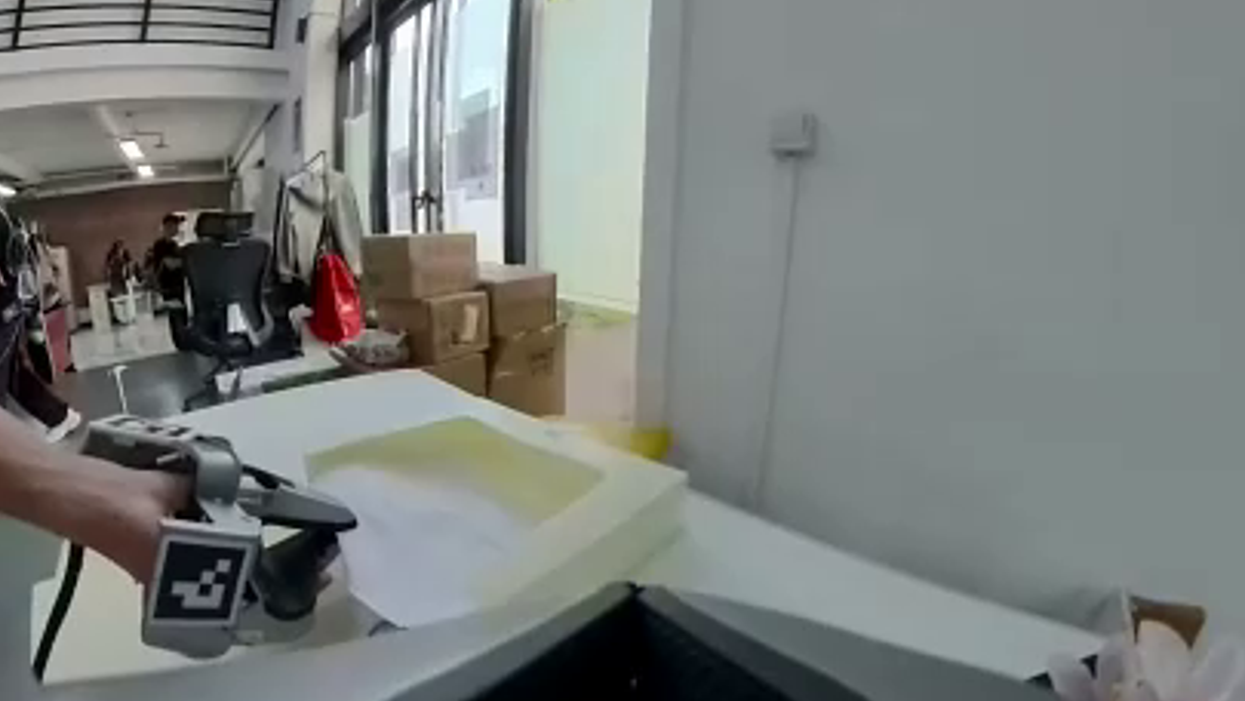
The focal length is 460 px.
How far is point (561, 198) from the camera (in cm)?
177.0
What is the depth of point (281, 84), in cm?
334.8
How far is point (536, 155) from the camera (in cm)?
181.2
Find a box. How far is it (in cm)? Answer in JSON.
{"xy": [401, 265], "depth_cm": 112.0}
